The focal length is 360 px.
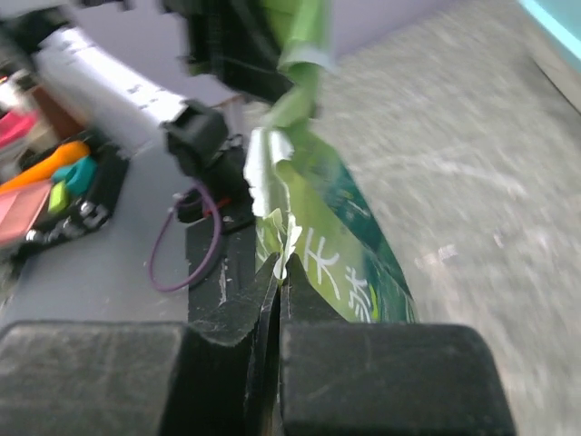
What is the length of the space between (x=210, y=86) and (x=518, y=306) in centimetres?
69.8

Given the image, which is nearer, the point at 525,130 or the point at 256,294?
the point at 256,294

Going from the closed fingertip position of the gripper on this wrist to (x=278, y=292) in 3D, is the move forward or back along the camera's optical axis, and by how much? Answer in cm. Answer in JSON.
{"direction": "back", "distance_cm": 5.0}

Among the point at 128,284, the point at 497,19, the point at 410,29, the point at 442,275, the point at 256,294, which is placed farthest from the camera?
the point at 410,29

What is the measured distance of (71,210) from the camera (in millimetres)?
630

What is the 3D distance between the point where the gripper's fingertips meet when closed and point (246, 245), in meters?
0.359

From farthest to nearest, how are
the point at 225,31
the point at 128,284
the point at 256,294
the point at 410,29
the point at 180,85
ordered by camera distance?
the point at 180,85 → the point at 410,29 → the point at 128,284 → the point at 225,31 → the point at 256,294

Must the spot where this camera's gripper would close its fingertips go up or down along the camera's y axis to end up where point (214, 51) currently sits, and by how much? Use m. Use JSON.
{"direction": "up", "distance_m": 0.136}

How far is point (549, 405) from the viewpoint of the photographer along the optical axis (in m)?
0.273

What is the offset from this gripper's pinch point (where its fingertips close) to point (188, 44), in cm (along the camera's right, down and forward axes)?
(-7.3, -14.2, 10.6)

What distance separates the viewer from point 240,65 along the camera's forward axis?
10.16 inches

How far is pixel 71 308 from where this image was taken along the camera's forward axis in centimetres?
56.0

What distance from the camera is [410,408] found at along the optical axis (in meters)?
0.029

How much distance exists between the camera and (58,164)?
69.9 centimetres

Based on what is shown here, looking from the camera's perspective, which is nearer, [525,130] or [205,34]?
[205,34]

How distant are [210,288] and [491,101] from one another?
46.7 cm

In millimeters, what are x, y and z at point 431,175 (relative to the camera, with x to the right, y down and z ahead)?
(172, -52, 456)

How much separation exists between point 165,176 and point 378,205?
0.435 m

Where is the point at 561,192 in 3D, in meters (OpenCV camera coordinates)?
(0.282, -0.026, 0.376)

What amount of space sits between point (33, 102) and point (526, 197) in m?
0.880

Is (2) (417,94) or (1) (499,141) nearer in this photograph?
(1) (499,141)

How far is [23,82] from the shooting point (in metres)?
0.735

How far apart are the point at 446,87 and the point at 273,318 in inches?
22.48

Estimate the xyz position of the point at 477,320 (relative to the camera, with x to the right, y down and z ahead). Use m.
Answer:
(0.168, 0.097, 0.331)

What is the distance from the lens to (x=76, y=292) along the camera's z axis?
22.81 inches

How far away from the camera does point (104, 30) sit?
65.1 cm

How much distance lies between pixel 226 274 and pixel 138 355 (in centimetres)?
46.1
